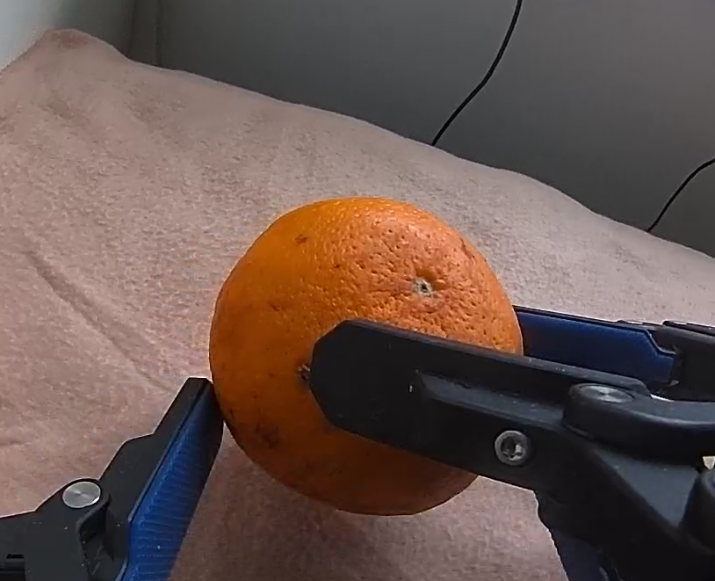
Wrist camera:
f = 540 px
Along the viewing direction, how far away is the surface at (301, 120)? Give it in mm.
254 mm from the camera.
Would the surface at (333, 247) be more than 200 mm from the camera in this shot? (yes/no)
no
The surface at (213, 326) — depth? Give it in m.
I'd say 0.112 m.
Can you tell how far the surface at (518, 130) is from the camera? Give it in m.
Somewhere near 0.411 m.
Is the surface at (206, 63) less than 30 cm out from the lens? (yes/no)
no
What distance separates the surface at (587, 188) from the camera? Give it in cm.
44.9 cm, roughly.
